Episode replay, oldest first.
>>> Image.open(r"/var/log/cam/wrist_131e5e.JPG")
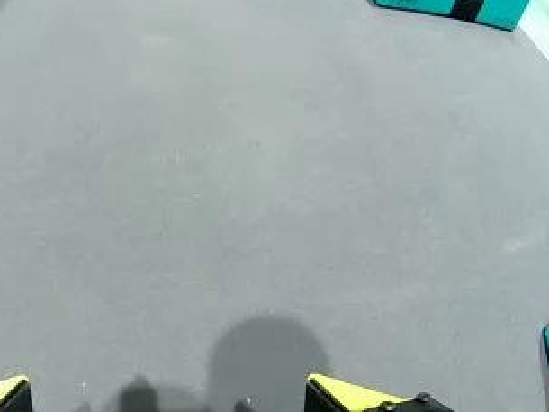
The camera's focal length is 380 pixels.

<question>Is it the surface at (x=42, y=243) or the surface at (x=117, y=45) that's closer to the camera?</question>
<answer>The surface at (x=42, y=243).</answer>
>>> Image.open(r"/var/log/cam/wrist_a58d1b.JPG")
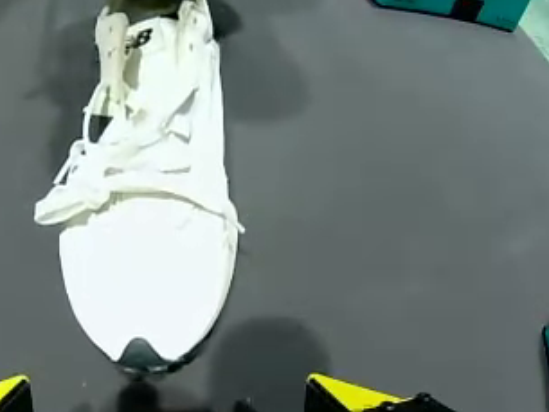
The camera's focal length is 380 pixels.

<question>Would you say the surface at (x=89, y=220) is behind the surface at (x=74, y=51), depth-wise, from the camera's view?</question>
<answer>No.</answer>
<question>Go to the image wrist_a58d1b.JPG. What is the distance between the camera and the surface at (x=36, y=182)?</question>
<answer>24.5 cm.</answer>
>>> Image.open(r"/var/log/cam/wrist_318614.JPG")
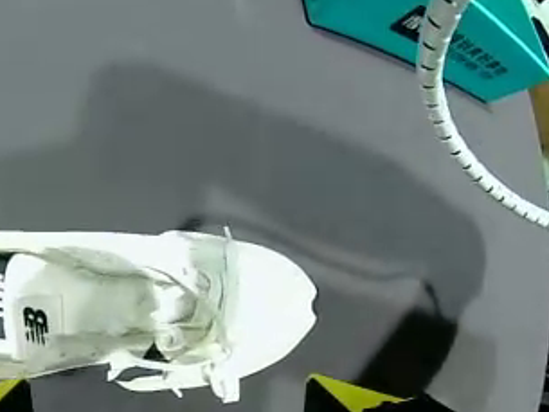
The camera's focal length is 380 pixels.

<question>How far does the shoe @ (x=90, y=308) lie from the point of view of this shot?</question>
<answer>16.8 cm.</answer>
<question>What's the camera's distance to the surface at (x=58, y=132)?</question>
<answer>24.5 cm.</answer>
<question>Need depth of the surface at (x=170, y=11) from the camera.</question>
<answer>30.6 cm.</answer>
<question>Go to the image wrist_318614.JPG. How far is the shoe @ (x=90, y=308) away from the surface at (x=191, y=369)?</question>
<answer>7.0 cm.</answer>
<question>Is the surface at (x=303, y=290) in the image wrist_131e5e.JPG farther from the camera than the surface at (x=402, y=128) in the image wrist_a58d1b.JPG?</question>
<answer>No.</answer>
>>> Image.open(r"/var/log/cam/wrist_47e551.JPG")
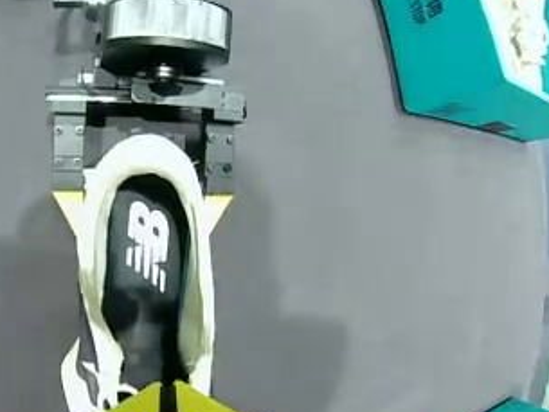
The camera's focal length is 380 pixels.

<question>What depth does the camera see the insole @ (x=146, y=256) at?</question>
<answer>24.5 cm.</answer>
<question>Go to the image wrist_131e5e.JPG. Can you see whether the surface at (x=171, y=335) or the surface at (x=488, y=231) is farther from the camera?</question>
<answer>The surface at (x=488, y=231).</answer>
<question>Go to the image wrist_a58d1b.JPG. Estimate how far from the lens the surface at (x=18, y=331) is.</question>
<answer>19.2 cm.</answer>
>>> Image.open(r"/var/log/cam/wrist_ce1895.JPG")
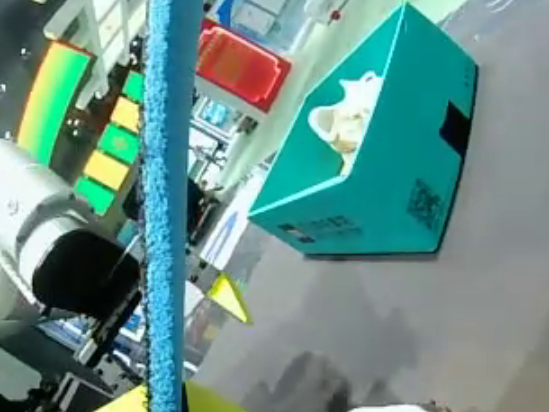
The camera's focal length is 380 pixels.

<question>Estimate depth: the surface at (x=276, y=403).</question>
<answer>49.7 cm.</answer>
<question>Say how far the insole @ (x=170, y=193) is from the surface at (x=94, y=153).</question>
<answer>818.6 cm.</answer>
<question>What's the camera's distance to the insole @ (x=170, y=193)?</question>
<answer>6.3 cm.</answer>
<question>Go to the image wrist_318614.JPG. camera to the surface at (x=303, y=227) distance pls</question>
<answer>33.1 cm.</answer>
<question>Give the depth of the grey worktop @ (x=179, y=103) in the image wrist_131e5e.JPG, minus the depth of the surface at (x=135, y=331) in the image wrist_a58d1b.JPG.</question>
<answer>13.0 cm.</answer>
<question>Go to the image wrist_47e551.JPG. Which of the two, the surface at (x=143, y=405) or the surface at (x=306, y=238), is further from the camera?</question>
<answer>The surface at (x=306, y=238).</answer>
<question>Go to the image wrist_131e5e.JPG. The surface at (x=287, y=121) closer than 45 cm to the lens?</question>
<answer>Yes.</answer>
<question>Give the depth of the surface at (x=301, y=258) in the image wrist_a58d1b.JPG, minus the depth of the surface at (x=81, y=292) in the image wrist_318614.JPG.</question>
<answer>8.7 cm.</answer>
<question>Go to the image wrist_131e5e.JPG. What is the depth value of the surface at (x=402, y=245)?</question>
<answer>27.2 cm.</answer>
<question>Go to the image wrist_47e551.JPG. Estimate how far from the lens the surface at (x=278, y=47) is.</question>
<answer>34.1 cm.</answer>
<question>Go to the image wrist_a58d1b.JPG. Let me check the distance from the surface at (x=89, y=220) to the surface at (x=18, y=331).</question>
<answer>9.5 cm.</answer>
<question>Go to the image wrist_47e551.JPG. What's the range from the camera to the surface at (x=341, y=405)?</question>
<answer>35.0 cm.</answer>
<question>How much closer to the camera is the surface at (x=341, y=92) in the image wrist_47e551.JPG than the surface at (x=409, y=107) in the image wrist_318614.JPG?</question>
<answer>7.2 cm.</answer>
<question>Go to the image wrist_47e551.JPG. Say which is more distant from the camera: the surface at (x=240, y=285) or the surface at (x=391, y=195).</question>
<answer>The surface at (x=391, y=195).</answer>
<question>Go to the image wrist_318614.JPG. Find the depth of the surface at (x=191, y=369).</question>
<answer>20.0 cm.</answer>
